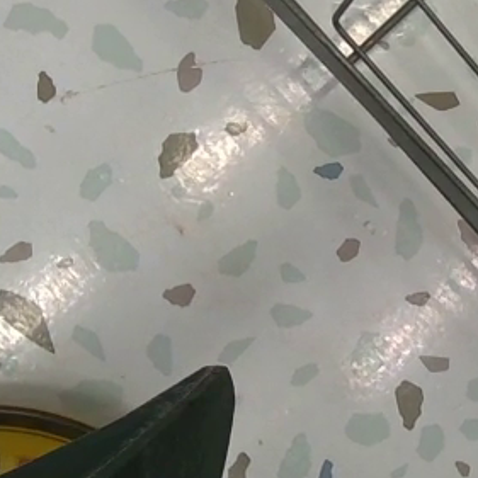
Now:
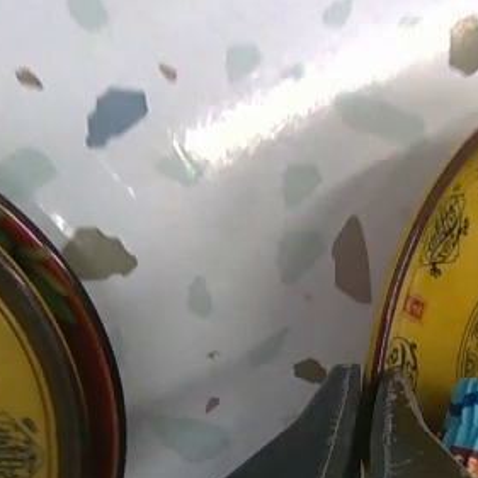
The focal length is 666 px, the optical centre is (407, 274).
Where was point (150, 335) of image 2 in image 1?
out of view
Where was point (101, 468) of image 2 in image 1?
out of view
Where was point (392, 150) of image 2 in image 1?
out of view
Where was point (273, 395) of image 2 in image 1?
out of view
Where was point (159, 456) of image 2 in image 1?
out of view
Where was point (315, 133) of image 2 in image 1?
out of view
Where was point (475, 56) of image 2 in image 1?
out of view
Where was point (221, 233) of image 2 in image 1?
out of view
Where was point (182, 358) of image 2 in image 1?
out of view
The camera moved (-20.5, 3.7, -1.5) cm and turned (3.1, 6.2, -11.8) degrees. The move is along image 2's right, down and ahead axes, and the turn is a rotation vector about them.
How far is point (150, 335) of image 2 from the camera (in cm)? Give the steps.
Match in image 1: out of view, so can't triangulate
Depth ≈ 18.7 cm
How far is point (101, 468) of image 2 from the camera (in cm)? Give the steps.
Match in image 1: out of view, so can't triangulate
Depth ≈ 16.6 cm
